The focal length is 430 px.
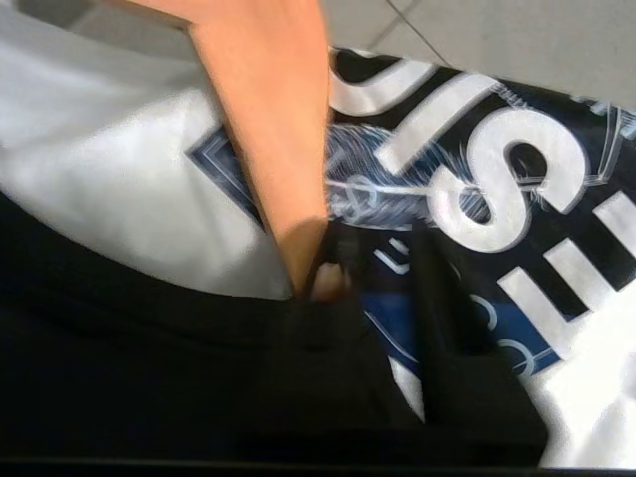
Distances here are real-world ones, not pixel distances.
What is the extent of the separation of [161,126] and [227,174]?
0.03 metres

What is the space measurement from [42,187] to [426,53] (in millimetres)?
571

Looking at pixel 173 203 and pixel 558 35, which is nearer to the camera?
pixel 173 203

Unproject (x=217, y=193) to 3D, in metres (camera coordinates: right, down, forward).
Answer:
(-0.042, -0.019, 0.185)

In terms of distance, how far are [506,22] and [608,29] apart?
0.20 meters

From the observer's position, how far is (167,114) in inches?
7.11

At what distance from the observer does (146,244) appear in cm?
18.0

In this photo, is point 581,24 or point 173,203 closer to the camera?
point 173,203

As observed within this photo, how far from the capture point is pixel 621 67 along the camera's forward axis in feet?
2.28

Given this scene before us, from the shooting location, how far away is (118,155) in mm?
175

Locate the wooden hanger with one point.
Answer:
[265,120]

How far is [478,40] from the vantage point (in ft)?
2.06

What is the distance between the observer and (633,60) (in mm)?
692

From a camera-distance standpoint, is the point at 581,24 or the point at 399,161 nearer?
the point at 399,161

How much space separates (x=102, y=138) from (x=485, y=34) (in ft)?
2.06

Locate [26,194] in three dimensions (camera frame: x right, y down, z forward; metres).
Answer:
(-0.108, -0.016, 0.164)

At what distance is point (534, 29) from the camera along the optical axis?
0.65 meters

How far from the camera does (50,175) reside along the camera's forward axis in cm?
16.7
